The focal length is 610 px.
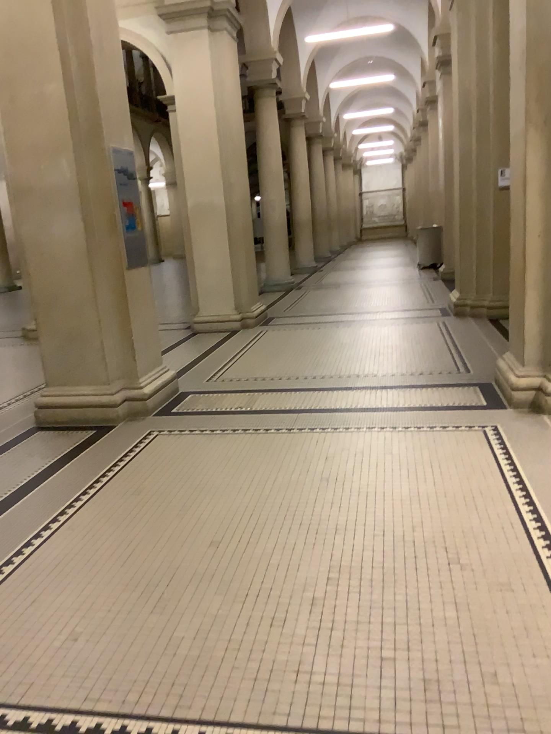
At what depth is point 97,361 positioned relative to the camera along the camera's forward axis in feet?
15.9

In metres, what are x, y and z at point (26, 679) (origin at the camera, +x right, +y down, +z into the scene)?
(-0.82, 1.06, 2.02)

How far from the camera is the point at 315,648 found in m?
2.05

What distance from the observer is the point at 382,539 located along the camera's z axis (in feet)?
8.82

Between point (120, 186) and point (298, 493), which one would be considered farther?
point (120, 186)

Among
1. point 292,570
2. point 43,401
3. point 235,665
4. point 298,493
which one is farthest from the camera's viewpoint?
point 43,401

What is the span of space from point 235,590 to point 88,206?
3230mm

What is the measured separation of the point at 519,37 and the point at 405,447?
109 inches

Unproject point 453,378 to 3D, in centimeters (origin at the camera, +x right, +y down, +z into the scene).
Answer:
(145, 16, 491)

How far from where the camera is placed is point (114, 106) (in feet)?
14.9

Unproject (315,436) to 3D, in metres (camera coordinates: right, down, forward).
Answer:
(0.28, 0.52, 4.11)

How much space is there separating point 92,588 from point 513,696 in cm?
162

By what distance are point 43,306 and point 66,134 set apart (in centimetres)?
128

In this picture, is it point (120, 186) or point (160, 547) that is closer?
point (160, 547)

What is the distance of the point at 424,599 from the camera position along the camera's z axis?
7.40 ft

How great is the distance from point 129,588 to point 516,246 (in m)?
3.44

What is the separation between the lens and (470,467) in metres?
3.34

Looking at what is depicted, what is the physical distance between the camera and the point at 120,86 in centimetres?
459

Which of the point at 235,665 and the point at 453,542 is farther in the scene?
the point at 453,542

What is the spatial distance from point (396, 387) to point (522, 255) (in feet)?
4.49

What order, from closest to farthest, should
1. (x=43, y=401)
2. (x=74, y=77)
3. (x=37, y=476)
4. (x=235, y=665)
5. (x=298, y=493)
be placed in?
1. (x=235, y=665)
2. (x=298, y=493)
3. (x=37, y=476)
4. (x=74, y=77)
5. (x=43, y=401)

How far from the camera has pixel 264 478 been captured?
3.46m

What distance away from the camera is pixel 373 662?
196cm
